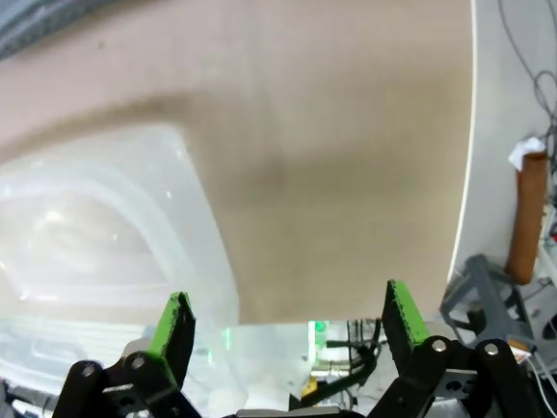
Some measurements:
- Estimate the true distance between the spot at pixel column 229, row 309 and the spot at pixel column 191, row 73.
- Approximately 20.1 centimetres
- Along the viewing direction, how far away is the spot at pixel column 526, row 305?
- Approximately 151.5 centimetres
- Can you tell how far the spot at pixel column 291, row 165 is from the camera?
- Approximately 22.2 centimetres
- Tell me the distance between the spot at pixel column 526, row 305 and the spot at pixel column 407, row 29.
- Approximately 195.8 centimetres
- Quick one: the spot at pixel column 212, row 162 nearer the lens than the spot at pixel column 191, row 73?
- No
